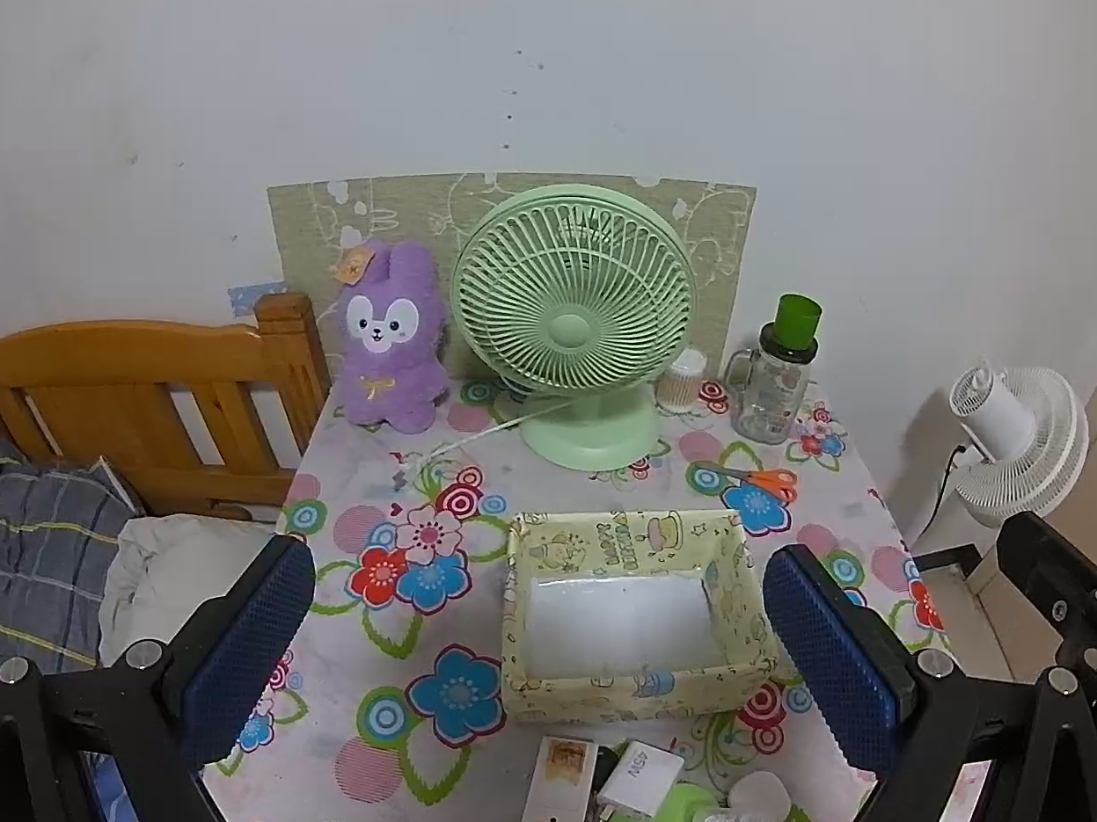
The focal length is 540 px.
Input: If the camera were level and pointing due south, would the green round lid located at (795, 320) be toward the west or east?
Output: west
Input: Moving sideways, through which edge could the green round lid leave the frame only after the longer trip: right or left?
Output: left
